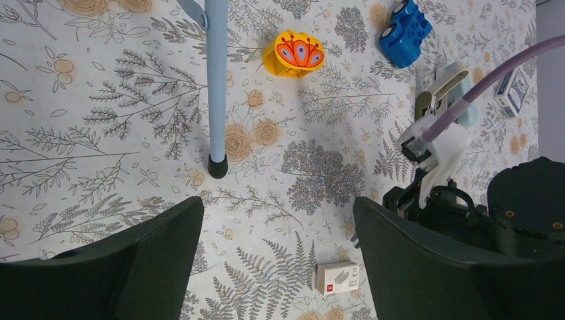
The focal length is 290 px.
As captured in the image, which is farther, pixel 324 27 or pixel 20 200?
pixel 324 27

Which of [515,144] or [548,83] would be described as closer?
[515,144]

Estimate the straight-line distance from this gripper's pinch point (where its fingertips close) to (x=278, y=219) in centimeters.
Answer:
18.4

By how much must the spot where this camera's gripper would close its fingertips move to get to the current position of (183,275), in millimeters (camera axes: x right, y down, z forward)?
(-39, 28, -31)

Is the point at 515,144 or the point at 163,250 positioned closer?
the point at 163,250

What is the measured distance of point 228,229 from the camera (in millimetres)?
298

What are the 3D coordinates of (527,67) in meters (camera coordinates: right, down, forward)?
(0.540, -0.213, 0.628)

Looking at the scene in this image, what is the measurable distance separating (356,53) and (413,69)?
11.9 centimetres

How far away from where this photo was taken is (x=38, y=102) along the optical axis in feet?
0.74

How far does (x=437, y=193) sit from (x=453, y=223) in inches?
1.21

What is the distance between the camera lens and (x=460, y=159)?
248 millimetres

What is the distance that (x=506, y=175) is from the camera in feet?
0.63

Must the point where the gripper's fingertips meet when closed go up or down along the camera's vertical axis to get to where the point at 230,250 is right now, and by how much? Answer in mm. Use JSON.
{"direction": "down", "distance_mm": 72}

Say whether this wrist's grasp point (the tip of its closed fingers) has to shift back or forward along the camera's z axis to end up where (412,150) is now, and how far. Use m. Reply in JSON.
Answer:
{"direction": "forward", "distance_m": 0.098}

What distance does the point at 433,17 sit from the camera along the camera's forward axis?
0.47 meters

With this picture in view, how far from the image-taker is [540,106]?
0.69 metres

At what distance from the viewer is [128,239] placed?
0.09 meters

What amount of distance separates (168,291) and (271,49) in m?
0.27

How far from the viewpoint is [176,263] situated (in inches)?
4.32

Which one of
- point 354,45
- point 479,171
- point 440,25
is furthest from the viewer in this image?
point 479,171

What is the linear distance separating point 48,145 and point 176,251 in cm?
19.5

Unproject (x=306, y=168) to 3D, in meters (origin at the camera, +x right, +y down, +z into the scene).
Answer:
(0.027, 0.006, 0.346)

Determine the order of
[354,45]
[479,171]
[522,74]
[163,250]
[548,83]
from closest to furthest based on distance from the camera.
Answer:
[163,250]
[354,45]
[479,171]
[522,74]
[548,83]

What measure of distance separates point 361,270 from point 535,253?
231mm

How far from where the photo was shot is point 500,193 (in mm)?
187

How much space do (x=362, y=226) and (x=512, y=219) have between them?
112mm

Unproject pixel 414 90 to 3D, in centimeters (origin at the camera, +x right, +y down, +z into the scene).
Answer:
(20.4, -11.3, 44.5)
